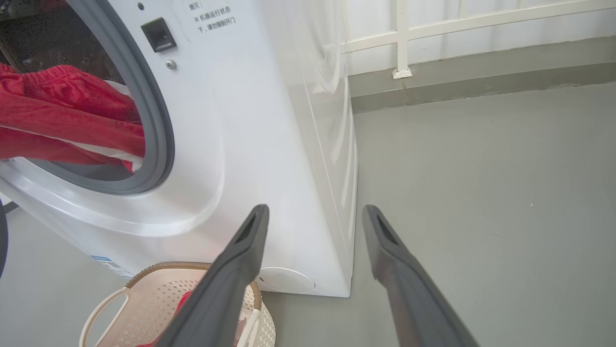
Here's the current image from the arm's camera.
Where along the depth axis is the white railing at x=399, y=43, counting from the camera?
Answer: The camera sees the white railing at x=399, y=43 at a depth of 96.4 cm.
What distance is the basket at x=159, y=267 from the camera at?
Answer: The basket at x=159, y=267 sits 45.9 cm from the camera.
From the camera, how far is pixel x=63, y=190?
Answer: Pixel x=63, y=190 lies at roughly 39.3 cm from the camera.
Camera distance of pixel x=343, y=249?
Answer: Along the camera's viewing axis, pixel x=343, y=249 is 39.4 cm out.
Nearer to camera: pixel x=427, y=69, or pixel x=100, y=170?
Answer: Of pixel x=427, y=69 and pixel x=100, y=170, the lower depth value goes to pixel x=100, y=170.
How far off is pixel x=118, y=167 from whoever took this picture?
Answer: In this image, the depth of pixel x=118, y=167 is roughly 37.5 cm.
Tell me the distance from the viewpoint to pixel x=116, y=190.
Answer: The photo places pixel x=116, y=190 at a depth of 36.4 cm.
Find the distance between pixel x=112, y=166 and the camera.
Answer: The photo places pixel x=112, y=166 at a depth of 38.0 cm.
